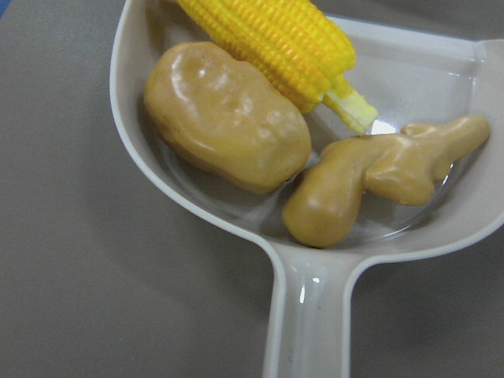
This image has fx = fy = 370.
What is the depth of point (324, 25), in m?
0.193
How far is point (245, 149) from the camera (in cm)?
17.5
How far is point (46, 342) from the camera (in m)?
0.197
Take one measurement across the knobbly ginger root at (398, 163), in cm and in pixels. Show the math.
True size ≈ 13.2 cm
Endpoints: (283, 215), (487, 125)
Apparent size = sqrt((487 - 283)^2 + (215 - 125)^2) = 223 px
